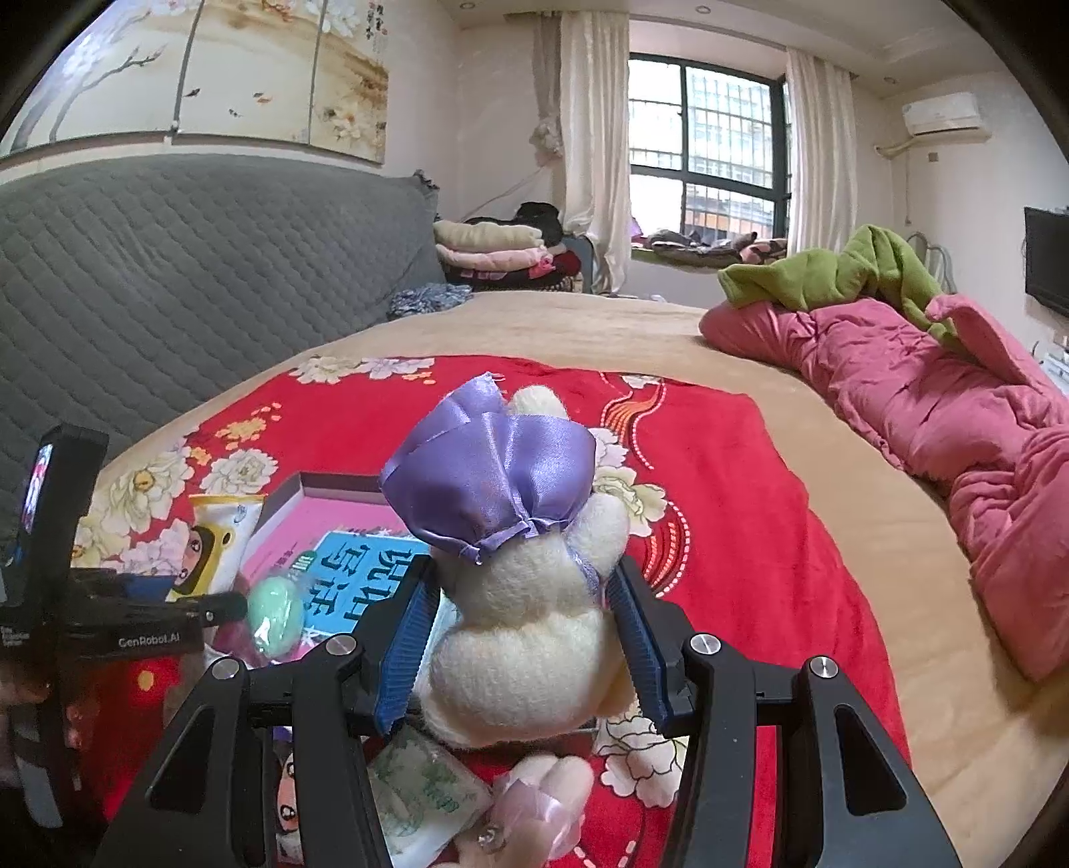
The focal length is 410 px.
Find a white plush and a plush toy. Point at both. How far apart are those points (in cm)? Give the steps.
White plush: pixel (528, 664), depth ≈ 9.3 cm
Plush toy: pixel (488, 480), depth ≈ 9.9 cm
Gap in the image plane ≈ 4.7 cm
Depth gap = 9.9 - 9.3 = 0.6 cm
Total distance = sqrt(gap in the image plane^2 + depth gap^2) = sqrt(4.7^2 + 0.6^2) = 4.7 cm
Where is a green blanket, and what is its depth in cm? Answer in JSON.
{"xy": [818, 269], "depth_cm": 73.6}
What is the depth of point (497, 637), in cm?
9.7
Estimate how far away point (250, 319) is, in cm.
74.1
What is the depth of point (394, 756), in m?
0.14
